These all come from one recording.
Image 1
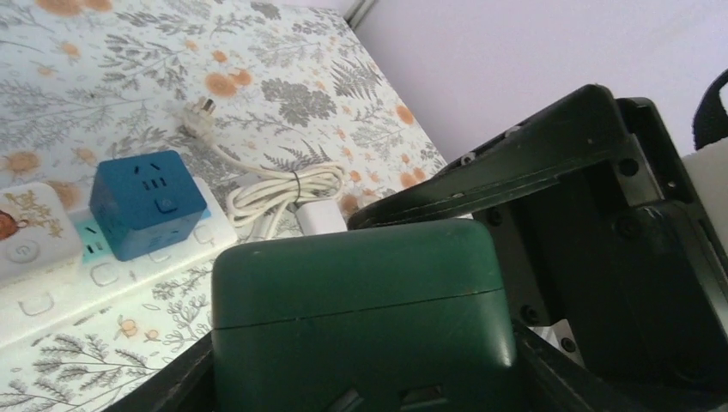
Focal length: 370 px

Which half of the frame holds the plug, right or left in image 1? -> left
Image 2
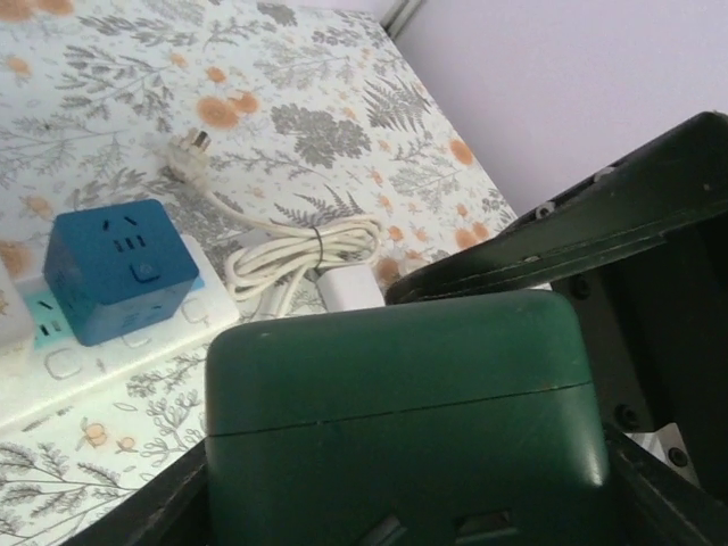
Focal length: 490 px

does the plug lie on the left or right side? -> left
